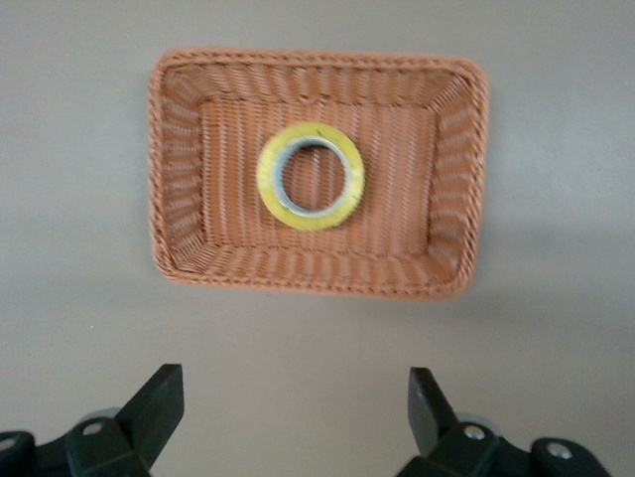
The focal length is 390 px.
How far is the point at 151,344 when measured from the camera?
497 millimetres

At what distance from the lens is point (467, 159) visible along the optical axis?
0.39m

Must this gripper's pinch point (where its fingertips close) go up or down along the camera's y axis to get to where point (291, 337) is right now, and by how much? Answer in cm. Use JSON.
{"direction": "down", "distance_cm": 5.7}

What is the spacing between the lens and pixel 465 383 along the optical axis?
48.3 cm

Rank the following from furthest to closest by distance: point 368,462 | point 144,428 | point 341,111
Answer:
1. point 368,462
2. point 341,111
3. point 144,428

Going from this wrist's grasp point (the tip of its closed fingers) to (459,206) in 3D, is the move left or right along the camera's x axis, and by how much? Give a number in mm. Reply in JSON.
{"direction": "right", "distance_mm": 157}

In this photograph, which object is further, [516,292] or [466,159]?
[516,292]

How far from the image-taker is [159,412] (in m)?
0.13

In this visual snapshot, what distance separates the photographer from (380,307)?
47.6 centimetres

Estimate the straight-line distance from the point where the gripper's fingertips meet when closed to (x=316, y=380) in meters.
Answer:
0.35

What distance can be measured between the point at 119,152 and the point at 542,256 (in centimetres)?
52.6

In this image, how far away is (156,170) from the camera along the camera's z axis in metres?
0.40

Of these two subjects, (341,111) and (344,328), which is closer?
(341,111)

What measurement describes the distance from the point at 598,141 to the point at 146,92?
531 mm

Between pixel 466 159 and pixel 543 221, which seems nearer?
pixel 466 159

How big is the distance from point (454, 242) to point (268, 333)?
0.25 m

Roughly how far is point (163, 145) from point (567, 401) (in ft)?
1.87

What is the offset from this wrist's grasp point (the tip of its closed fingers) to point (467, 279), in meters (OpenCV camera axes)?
(0.165, -0.024, 0.239)

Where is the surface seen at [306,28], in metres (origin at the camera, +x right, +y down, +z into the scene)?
(-0.016, -0.244, 0.436)

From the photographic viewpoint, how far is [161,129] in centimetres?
40.3

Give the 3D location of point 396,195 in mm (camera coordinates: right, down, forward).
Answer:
(89, -56, 452)

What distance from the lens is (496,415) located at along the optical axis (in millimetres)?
487

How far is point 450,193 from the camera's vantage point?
16.51 inches

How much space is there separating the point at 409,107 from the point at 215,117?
8.84 inches

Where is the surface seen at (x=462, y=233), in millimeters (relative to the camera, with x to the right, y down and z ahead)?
(149, -10, 403)

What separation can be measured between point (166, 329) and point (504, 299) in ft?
1.40

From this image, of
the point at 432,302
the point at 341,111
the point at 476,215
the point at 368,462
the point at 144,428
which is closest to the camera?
the point at 144,428
